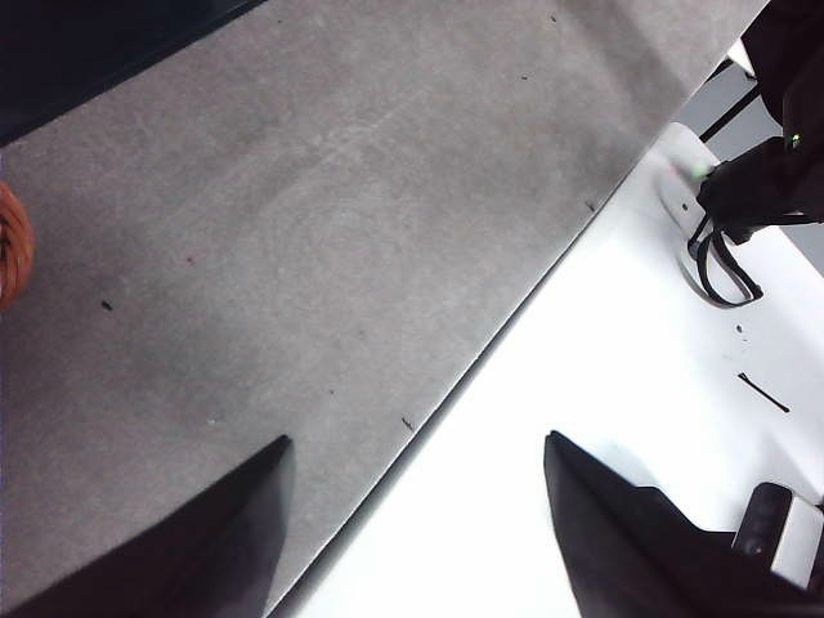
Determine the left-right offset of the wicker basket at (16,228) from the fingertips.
It's 146 millimetres to the left.

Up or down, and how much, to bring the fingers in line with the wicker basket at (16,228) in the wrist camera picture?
Moving 25 millimetres up aligns it.

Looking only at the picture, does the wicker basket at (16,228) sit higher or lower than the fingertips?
The wicker basket at (16,228) is higher in the picture.

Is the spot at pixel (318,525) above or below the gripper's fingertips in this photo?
In the photo, the spot at pixel (318,525) is below the gripper's fingertips.

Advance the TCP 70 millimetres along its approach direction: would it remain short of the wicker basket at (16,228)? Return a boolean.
true

